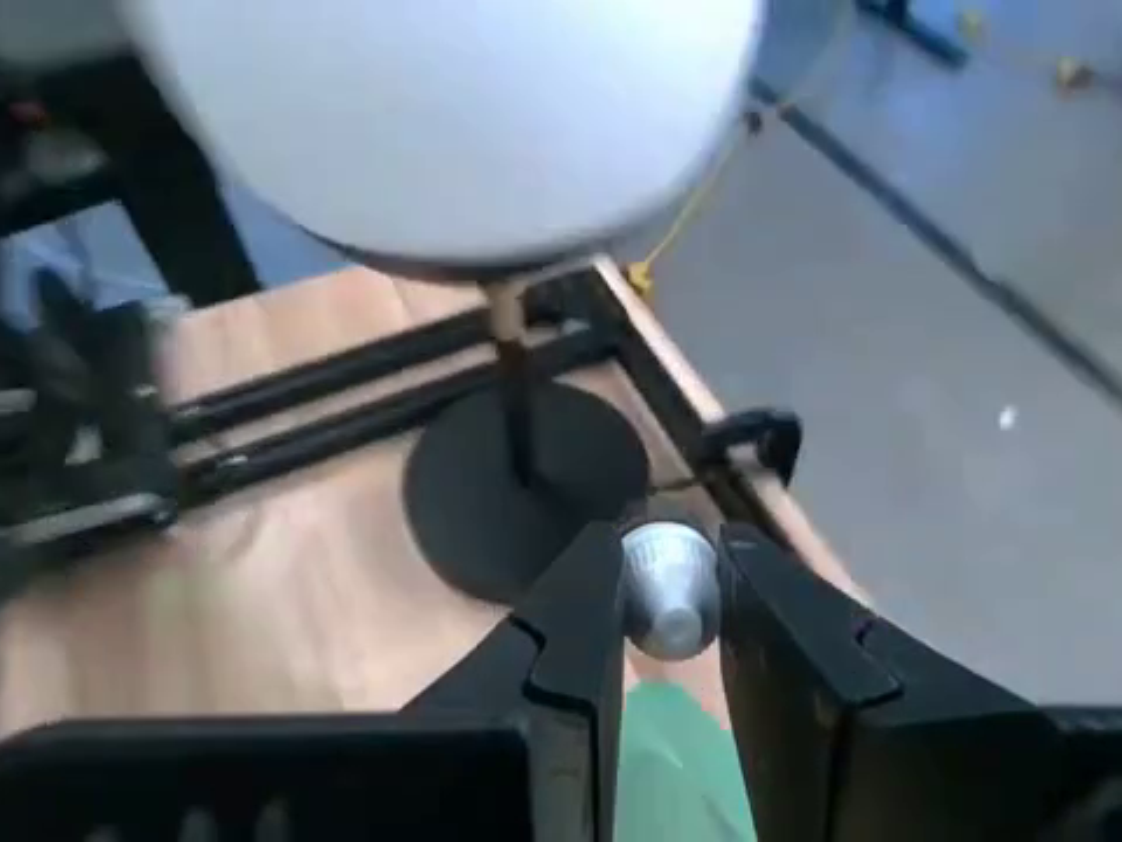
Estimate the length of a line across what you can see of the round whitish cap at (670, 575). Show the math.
True span ≈ 1.9 cm
Edges: (669, 522), (673, 660)
Span in the image = √((673 - 669)² + (660 - 522)²) = 138 px
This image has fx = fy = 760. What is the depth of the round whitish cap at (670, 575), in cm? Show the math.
Distance = focal length · true span / span in the image = 760 · 1.9 / 138 = 10.5 cm
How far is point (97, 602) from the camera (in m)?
0.44
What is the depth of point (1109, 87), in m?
2.44
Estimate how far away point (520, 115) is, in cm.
23.2
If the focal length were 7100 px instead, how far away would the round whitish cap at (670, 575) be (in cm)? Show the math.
Distance = focal length · true span / span in the image = 7100 · 1.9 / 138 = 97.8 cm
